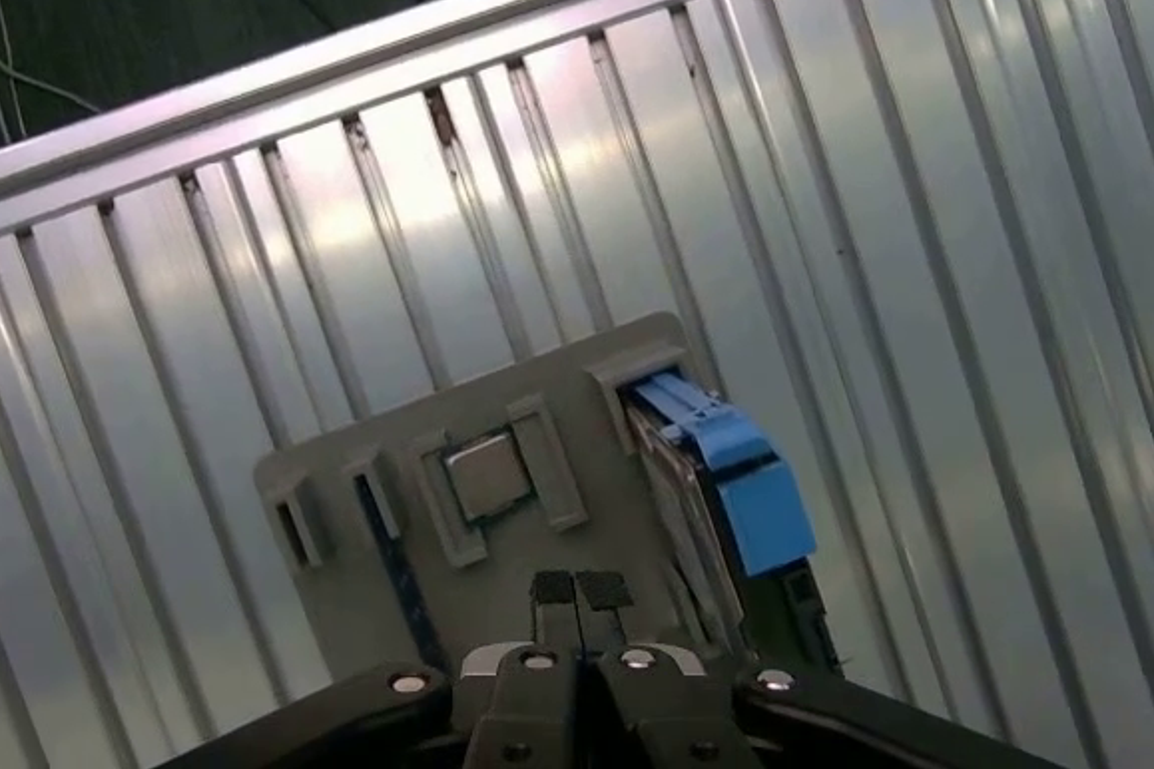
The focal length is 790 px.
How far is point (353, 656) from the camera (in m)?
0.363
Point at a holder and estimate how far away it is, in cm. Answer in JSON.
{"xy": [389, 503], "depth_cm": 34.3}
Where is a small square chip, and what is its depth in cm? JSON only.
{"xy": [487, 473], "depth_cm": 35.3}
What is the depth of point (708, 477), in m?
0.213
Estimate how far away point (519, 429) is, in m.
0.354
